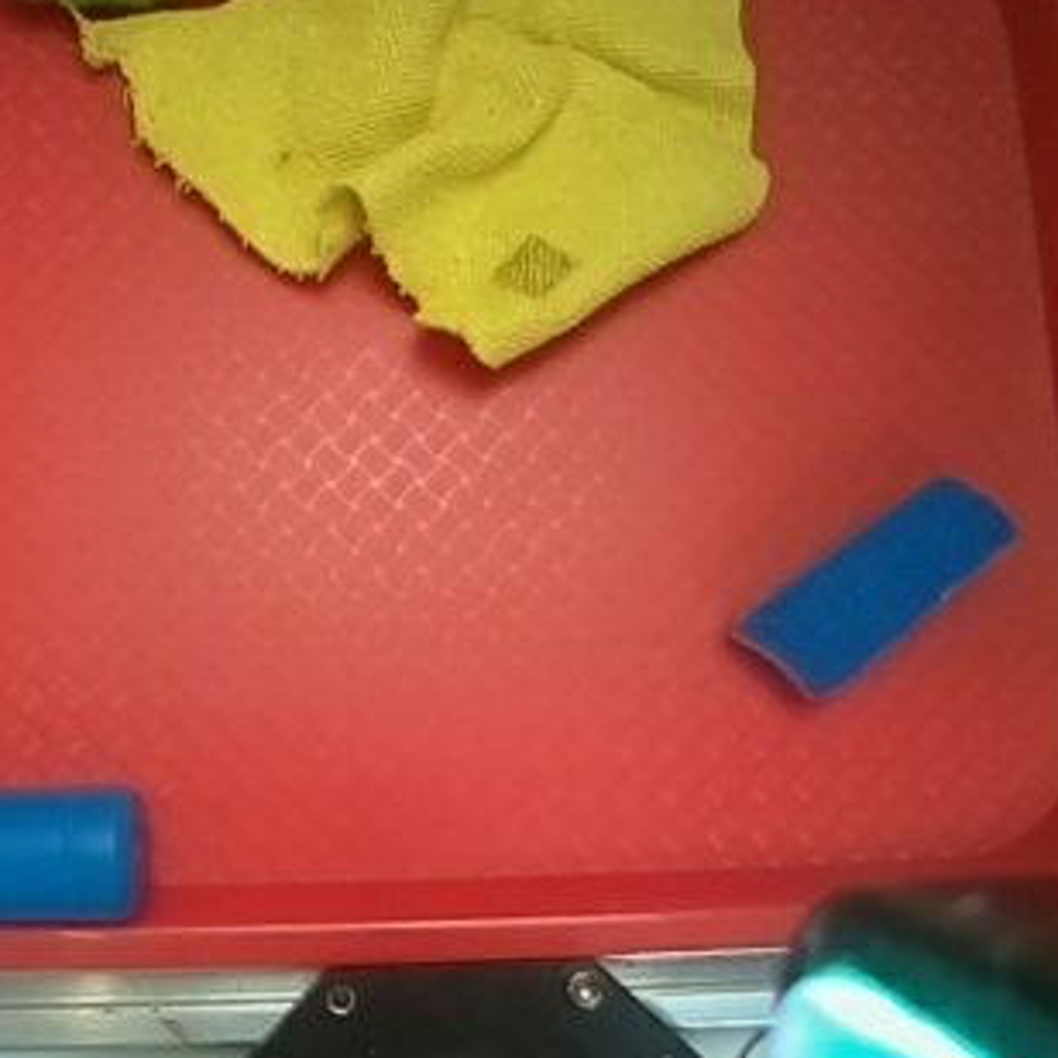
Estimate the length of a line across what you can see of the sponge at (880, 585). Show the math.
Actual size ≈ 2.9 cm
Edge pixels: (845, 543), (915, 628)
Size in pixels = √((915 − 845)² + (628 − 543)²) = 110 px
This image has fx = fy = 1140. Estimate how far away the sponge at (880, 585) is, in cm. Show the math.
Depth = focal length × actual size / size in pixels = 1140 × 2.9 / 110 = 30.1 cm
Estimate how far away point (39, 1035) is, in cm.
30.2
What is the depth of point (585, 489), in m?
0.31
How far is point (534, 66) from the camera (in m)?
0.30
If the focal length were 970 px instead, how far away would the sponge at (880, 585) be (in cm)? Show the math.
Depth = focal length × actual size / size in pixels = 970 × 2.9 / 110 = 25.6 cm
